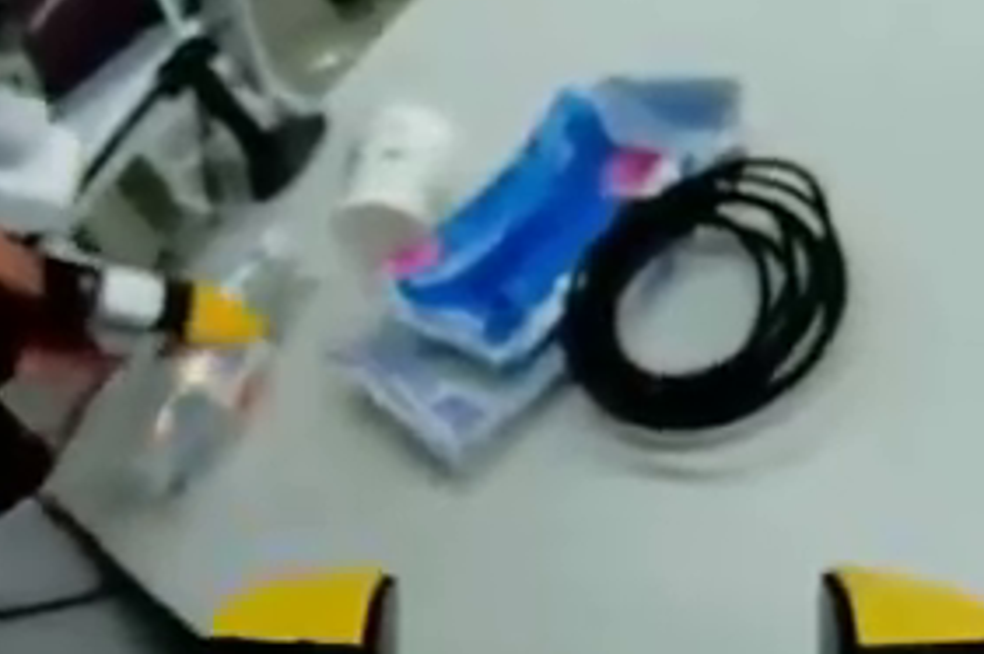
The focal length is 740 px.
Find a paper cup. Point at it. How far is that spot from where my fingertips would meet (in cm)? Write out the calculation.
Where the fingertips would meet: pixel (645, 551), depth ≈ 12.8 cm
Paper cup: pixel (397, 180), depth ≈ 38.0 cm
Ahead = object depth - fingertip depth = 38.0 - 12.8 = 25.2 cm
Right of the fingertips ≈ -10.9 cm
Down from the fingertips ≈ -9.1 cm
Total distance = √(ahead² + right² + down²) = √(25.2² + (-10.9)² + (-9.1)²) = 28.9 cm
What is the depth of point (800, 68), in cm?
36.7
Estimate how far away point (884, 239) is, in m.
0.265
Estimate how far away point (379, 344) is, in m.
0.334
